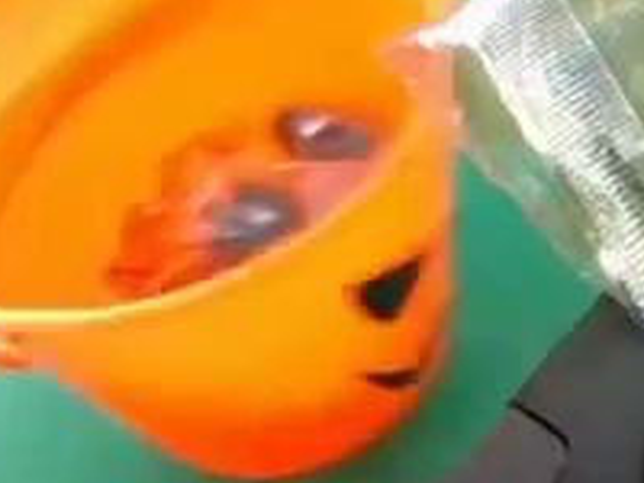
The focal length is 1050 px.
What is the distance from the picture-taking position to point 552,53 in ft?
0.289

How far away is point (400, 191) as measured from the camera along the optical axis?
23.6 cm

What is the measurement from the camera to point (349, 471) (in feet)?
1.033

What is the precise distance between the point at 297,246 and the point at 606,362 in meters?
0.145

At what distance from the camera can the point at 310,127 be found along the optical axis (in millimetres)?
335

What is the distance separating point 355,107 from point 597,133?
24.5cm

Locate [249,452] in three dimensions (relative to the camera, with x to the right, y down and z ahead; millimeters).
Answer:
(-17, 55, 296)

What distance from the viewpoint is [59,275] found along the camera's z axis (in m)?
0.317

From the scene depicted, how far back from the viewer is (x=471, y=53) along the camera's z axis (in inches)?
3.54

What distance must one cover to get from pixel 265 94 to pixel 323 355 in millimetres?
113

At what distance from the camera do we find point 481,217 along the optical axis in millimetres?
356

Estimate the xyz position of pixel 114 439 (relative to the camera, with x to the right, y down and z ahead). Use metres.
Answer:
(-0.059, 0.059, 0.343)

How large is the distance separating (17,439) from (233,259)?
0.098 metres

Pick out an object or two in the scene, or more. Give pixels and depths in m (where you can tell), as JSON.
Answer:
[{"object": "clear sweet", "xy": [623, 114]}, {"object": "orange bucket", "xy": [140, 204], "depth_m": 0.336}]

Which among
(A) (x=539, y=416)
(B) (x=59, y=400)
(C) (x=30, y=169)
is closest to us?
(A) (x=539, y=416)

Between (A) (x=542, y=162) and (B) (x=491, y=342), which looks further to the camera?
(B) (x=491, y=342)

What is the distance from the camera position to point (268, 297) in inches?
9.10
